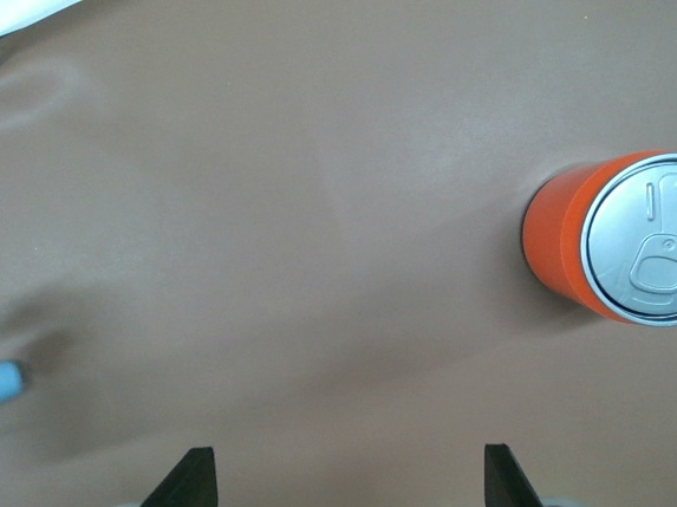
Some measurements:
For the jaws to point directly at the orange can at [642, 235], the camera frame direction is up.
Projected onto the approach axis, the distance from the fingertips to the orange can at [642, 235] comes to 28cm.
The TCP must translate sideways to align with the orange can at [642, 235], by 26cm right.
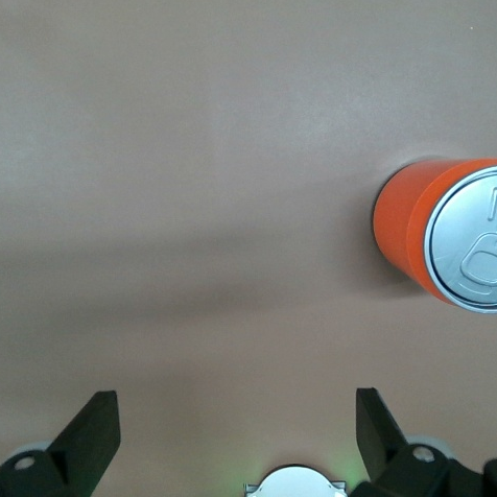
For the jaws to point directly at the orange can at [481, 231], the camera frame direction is up.
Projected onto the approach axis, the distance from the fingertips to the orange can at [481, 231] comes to 27cm.
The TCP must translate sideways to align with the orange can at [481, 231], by 25cm right.
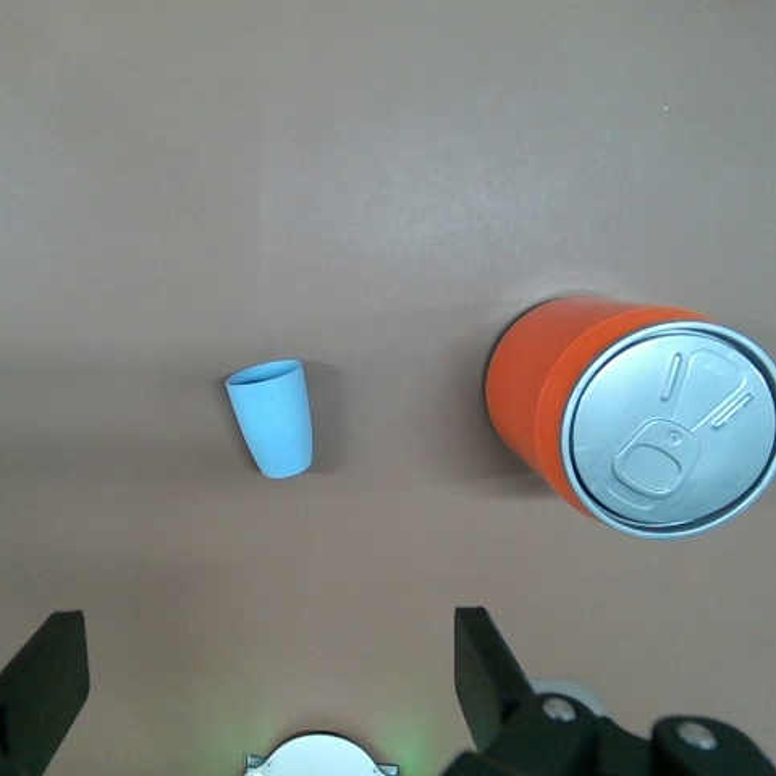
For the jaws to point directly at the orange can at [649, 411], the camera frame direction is up.
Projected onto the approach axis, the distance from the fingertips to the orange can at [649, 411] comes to 29cm.
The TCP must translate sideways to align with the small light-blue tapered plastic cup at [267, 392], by 3cm left.
